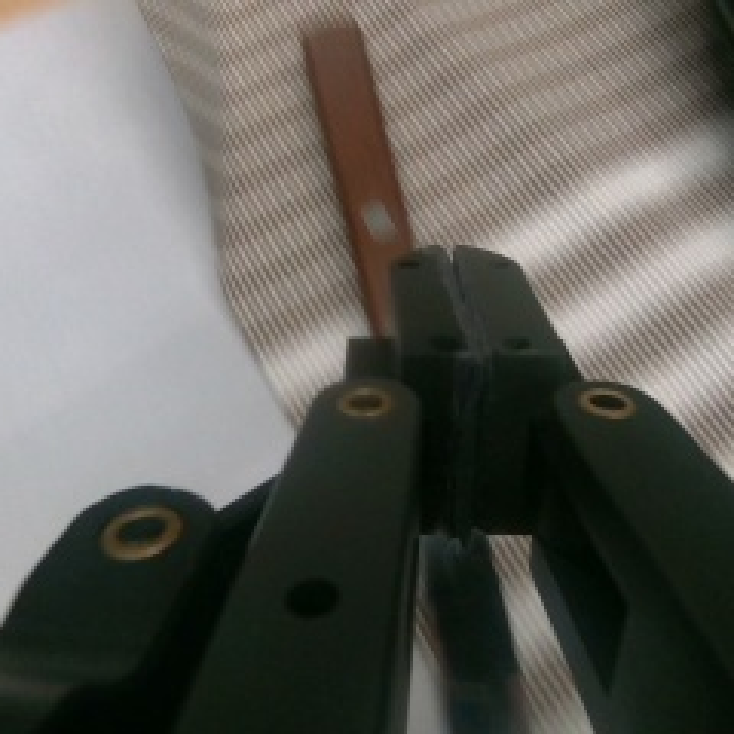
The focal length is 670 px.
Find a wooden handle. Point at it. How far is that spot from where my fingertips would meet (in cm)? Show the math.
Where the fingertips would meet: pixel (433, 338), depth: about 10.8 cm
Wooden handle: pixel (337, 65), depth: about 16.5 cm
Forward = object depth - fingertip depth = 16.5 - 10.8 = 5.7 cm
Right of the fingertips: about -2.1 cm
Down from the fingertips: about -7.0 cm
Straight-line distance = sqrt(forward^2 + right^2 + down^2) = sqrt(5.7^2 + (-2.1)^2 + (-7.0)^2) = 9.3 cm
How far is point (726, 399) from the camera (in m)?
0.140
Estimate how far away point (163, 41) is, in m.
0.148
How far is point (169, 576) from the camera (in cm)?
5.8
